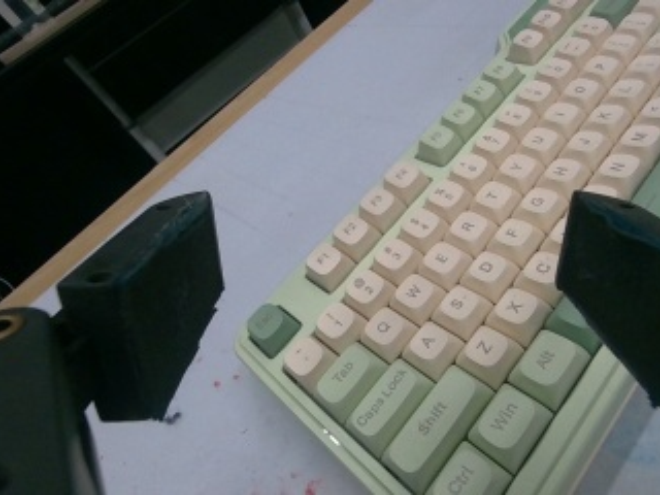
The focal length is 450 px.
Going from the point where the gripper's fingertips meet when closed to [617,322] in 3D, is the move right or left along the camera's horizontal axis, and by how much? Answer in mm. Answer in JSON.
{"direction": "right", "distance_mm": 41}

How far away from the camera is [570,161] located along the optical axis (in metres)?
0.183

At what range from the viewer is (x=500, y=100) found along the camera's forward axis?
0.749 ft

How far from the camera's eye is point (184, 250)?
0.089m

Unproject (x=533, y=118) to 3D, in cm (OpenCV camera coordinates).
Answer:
(9.8, -6.2, 20.8)

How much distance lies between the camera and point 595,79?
0.688 feet

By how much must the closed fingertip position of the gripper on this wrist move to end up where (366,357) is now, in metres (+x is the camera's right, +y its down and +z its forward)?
(0.000, 0.046, 0.062)

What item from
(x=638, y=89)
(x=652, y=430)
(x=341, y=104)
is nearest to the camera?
(x=652, y=430)

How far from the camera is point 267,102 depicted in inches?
17.29

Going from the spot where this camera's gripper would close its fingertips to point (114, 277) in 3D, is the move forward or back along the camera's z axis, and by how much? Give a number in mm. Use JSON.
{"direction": "back", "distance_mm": 35}

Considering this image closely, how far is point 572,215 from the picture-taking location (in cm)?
9.4

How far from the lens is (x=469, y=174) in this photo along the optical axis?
201 mm

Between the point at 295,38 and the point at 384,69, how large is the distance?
5.334ft

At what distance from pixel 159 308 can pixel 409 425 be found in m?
0.100

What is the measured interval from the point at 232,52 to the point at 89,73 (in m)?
0.499

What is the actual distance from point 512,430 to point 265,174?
27.1 cm

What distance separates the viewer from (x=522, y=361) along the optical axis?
0.470 ft

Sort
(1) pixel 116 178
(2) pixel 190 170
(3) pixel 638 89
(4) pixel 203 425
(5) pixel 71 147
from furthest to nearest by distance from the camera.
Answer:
(1) pixel 116 178 > (5) pixel 71 147 > (2) pixel 190 170 > (4) pixel 203 425 > (3) pixel 638 89

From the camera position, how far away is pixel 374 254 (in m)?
0.194

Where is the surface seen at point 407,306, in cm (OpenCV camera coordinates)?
(3.1, 2.3, 17.5)

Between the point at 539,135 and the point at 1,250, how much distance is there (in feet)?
6.179

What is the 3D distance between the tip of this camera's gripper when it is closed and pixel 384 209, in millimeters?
103

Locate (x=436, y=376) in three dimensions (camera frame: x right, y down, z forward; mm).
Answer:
(38, 46, 157)

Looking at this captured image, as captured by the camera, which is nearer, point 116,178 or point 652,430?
point 652,430

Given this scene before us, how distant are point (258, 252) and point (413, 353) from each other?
0.157m

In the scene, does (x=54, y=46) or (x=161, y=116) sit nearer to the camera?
(x=54, y=46)

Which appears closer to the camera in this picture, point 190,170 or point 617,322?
point 617,322
